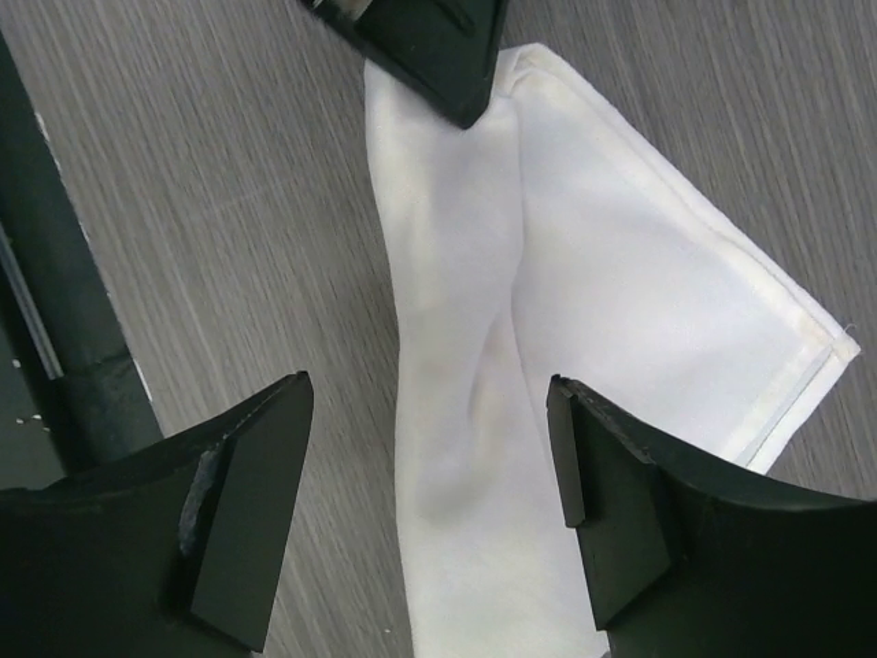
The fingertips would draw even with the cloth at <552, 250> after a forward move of 8.1 cm.
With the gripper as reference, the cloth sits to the right.
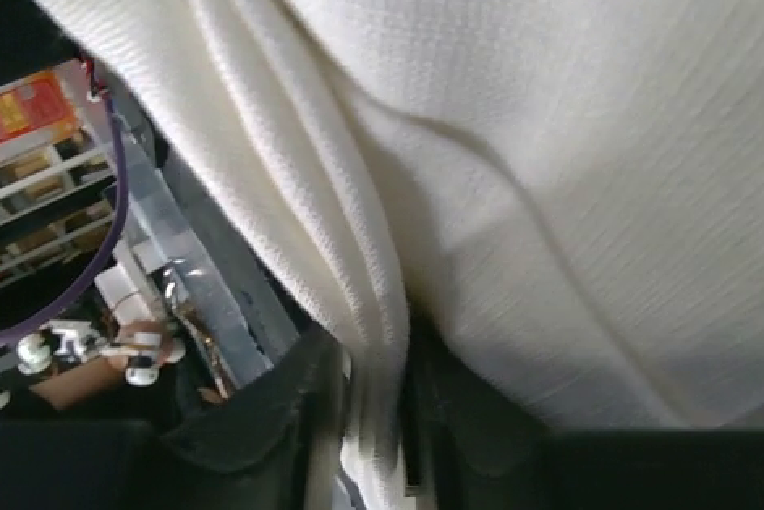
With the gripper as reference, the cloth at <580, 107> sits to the right.
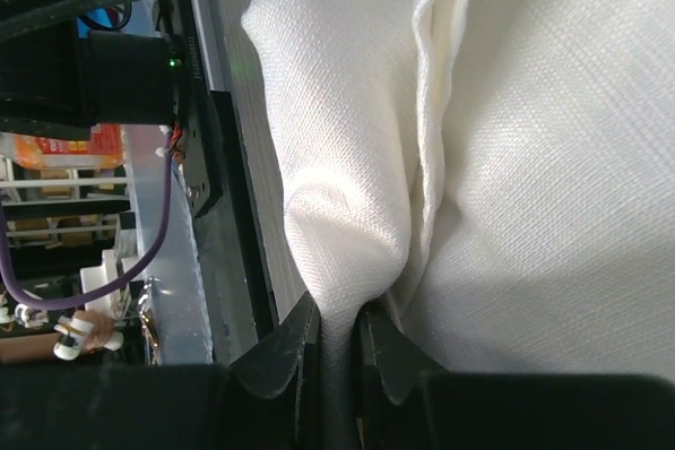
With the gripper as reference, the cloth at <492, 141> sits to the right.
